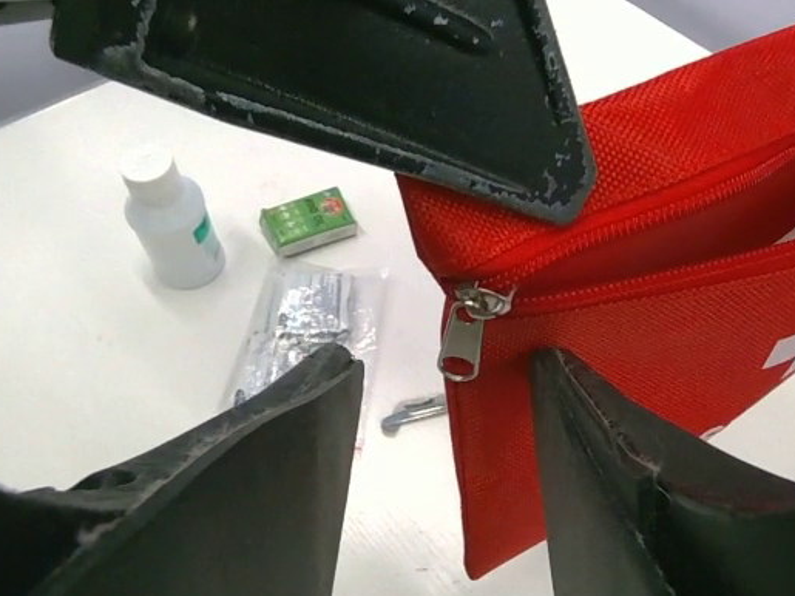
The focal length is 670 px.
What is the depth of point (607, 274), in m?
0.135
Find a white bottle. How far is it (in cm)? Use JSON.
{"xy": [167, 215], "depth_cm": 38.4}
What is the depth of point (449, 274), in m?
0.122
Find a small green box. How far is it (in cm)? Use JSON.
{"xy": [312, 221], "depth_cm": 45.6}
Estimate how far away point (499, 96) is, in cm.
10.8
